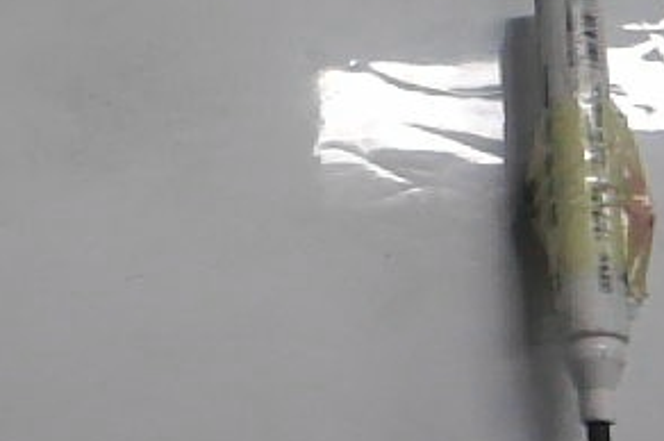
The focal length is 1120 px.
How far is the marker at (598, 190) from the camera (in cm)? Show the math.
Actual span: about 2.6 cm
Edge pixels: (535, 205), (643, 180)
Span in the image = sqrt((643 - 535)^2 + (205 - 180)^2) = 111 px
Depth = focal length * actual span / span in the image = 1120 * 2.6 / 111 = 26.2 cm
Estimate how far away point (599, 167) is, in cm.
25.8
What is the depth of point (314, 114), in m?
0.291
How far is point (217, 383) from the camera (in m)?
0.267
